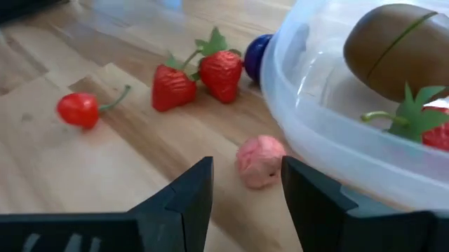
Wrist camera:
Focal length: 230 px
Shift the hand to face the brown kiwi seen at (393,49): how much over and up or down? Shift 8 centimetres right and 5 centimetres up.
Quick one: is the strawberry seen at (429,126) leftward of the tool tip? no
If the hand keeps moving straight where it points, how far until the fingertips are level with the brown kiwi seen at (393,49)? 3 centimetres ahead.
